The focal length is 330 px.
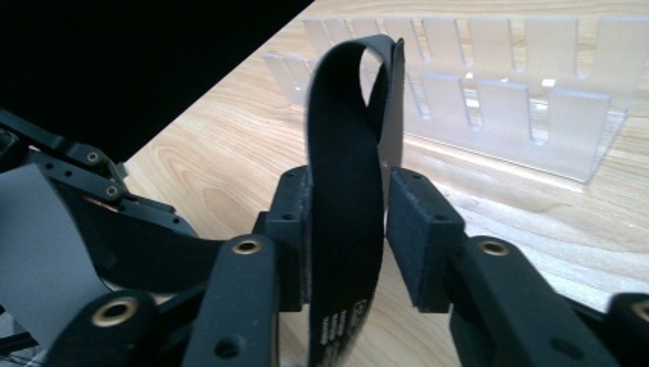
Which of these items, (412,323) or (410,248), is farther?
(412,323)

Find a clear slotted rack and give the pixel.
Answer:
(490,98)

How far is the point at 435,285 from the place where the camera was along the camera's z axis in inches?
3.13

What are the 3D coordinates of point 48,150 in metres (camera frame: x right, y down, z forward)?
(-0.130, -0.015, 0.155)

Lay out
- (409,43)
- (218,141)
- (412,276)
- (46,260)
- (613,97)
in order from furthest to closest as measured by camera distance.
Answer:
(218,141) → (409,43) → (613,97) → (46,260) → (412,276)

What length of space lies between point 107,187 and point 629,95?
11.82 inches

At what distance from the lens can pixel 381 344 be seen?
0.19 metres

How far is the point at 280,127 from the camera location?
1.205 feet

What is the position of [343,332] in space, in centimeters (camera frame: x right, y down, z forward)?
(0.6, 4.4, 9.7)

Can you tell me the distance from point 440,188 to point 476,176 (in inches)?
1.02

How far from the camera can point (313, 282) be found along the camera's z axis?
0.282ft

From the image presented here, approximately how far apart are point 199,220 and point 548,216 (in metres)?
0.28

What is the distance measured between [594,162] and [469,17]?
0.13 meters

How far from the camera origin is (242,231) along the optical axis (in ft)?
0.96

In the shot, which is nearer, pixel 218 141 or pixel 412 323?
pixel 412 323

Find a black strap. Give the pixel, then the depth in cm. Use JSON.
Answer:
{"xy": [342, 190], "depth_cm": 9.5}

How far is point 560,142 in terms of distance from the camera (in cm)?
18.8

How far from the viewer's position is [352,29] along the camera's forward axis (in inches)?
12.77

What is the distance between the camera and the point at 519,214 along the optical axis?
203 millimetres
